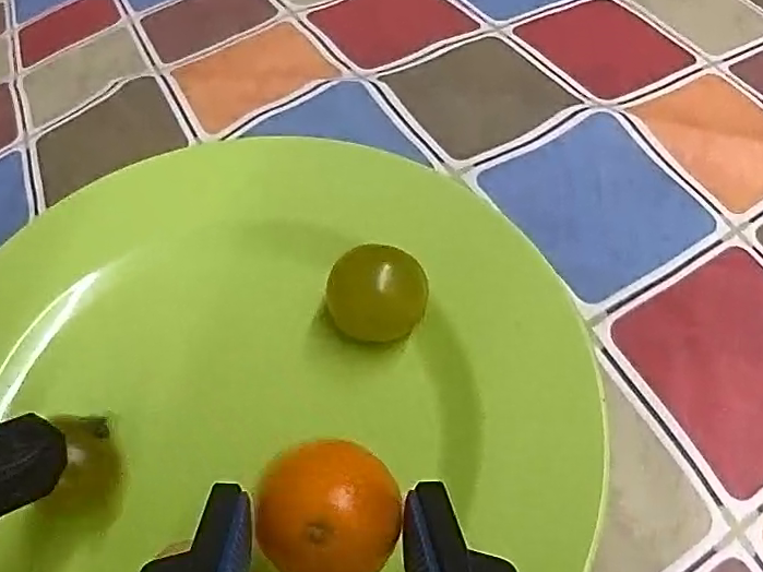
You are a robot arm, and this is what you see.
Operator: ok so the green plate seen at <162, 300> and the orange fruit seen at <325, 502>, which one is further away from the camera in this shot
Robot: The green plate
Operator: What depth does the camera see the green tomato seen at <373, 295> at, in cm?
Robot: 18.4 cm
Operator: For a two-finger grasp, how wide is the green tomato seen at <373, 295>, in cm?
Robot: 2.9 cm
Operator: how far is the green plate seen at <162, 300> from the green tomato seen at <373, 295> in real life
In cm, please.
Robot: 7.8 cm
